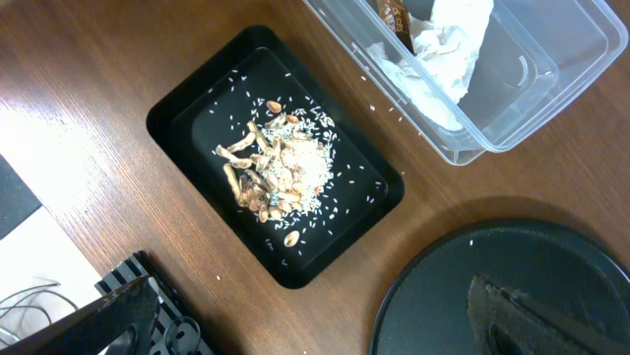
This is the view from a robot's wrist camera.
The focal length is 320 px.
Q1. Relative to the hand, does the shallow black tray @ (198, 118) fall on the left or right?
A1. Left

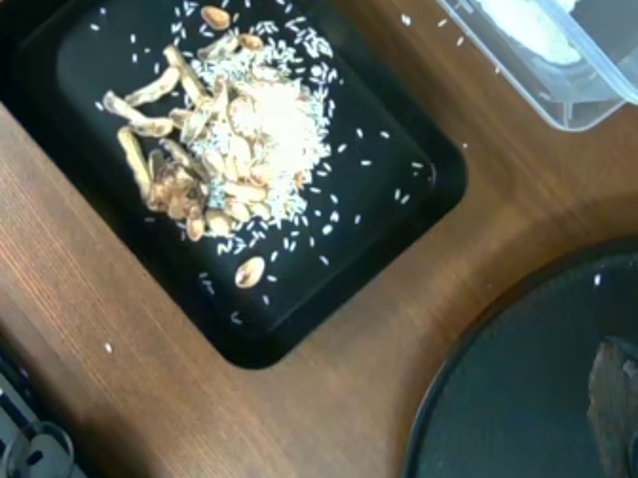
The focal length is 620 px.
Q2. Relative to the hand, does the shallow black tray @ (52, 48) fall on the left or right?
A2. Left

